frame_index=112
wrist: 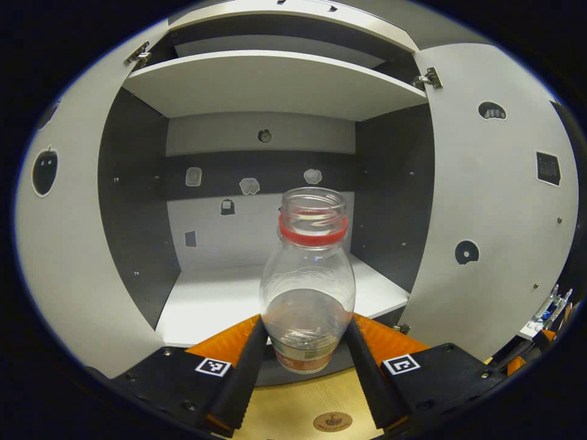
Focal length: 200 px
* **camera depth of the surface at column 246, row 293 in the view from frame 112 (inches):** 14.6
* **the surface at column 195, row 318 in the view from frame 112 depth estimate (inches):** 10.7
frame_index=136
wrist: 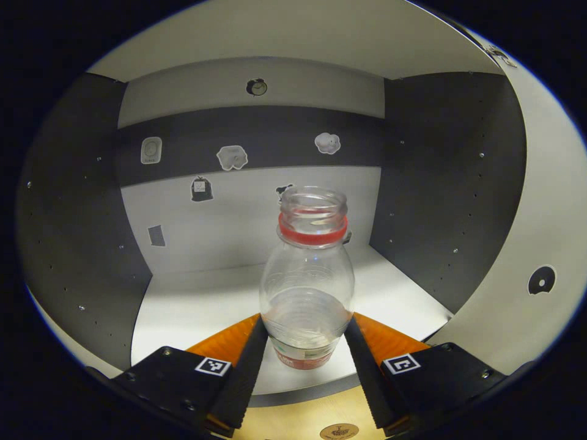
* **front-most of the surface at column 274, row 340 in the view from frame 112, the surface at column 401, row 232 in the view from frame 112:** surface at column 274, row 340 in the view from frame 112
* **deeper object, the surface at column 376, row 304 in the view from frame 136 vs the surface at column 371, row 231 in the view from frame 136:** surface at column 371, row 231 in the view from frame 136
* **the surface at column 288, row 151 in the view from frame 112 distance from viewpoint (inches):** 17.7
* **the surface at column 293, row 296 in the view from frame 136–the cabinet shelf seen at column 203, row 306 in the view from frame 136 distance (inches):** 9.8
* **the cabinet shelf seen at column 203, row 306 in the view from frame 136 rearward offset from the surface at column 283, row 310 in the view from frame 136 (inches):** 6.5
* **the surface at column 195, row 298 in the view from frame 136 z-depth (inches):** 10.7
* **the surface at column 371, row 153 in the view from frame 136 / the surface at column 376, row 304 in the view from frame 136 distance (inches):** 12.3
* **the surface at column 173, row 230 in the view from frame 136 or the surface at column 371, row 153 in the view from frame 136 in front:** surface at column 173, row 230 in the view from frame 136
